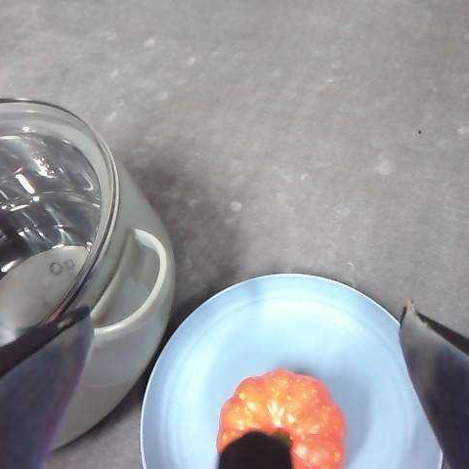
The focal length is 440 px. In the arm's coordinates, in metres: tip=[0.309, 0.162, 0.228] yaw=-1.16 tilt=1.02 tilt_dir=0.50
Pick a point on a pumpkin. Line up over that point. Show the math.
Pumpkin: pixel (284, 414)
Going straight down, the gripper lands at: (279, 436)
Gap right in the image ≈ 0.004 m
Gap up in the image ≈ 0.011 m
Image right, in the arm's axes = (cos(yaw), sin(yaw)) = (cos(-1.16), sin(-1.16)) = (0.399, -0.917)
Image up, in the arm's axes = (-sin(yaw), cos(yaw)) = (0.917, 0.399)
Move = gap right × image right + gap up × image up = 0.004 × (0.399, -0.917) + 0.011 × (0.917, 0.399) = (0.012, 0.001) m
New position = tip + move = (0.309, 0.162) + (0.012, 0.001) = (0.321, 0.163) m
Length of the move = √(0.012² + 0.001²) = 0.012 m
Lined up before the move (within 0.02 m)? 0.012 < 0.02, so yes
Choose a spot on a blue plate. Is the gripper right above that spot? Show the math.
Blue plate: pixel (271, 321)
Going straight down, the gripper lands at: (279, 436)
Gap right in the image ≈ -0.007 m
Gap up in the image ≈ 0.095 m
Image right, in the arm's axes = (cos(yaw), sin(yaw)) = (cos(-1.16), sin(-1.16)) = (0.399, -0.917)
Image up, in the arm's axes = (-sin(yaw), cos(yaw)) = (0.917, 0.399)
Move = gap right × image right + gap up × image up = -0.007 × (0.399, -0.917) + 0.095 × (0.917, 0.399) = (0.084, 0.044) m
New position = tip + move = (0.309, 0.162) + (0.084, 0.044) = (0.393, 0.206) m
Length of the move = √(0.084² + 0.044²) = 0.095 m
Lined up (within 0.02 m)? 0.095 ≥ 0.02, so no
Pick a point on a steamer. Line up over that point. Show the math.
Steamer: pixel (128, 321)
Going straight down, the gripper lands at: (279, 436)
Gap right in the image ≈ -0.077 m
Gap up in the image ≈ 0.046 m
Image right, in the arm's axes = (cos(yaw), sin(yaw)) = (cos(-1.16), sin(-1.16)) = (0.399, -0.917)
Image up, in the arm's axes = (-sin(yaw), cos(yaw)) = (0.917, 0.399)
Move = gap right × image right + gap up × image up = -0.077 × (0.399, -0.917) + 0.046 × (0.917, 0.399) = (0.011, 0.089) m
New position = tip + move = (0.309, 0.162) + (0.011, 0.089) = (0.320, 0.251) m
Length of the move = √(0.011² + 0.089²) = 0.090 m
Lined up before the move (within 0.02 m)? 0.090 ≥ 0.02, so no
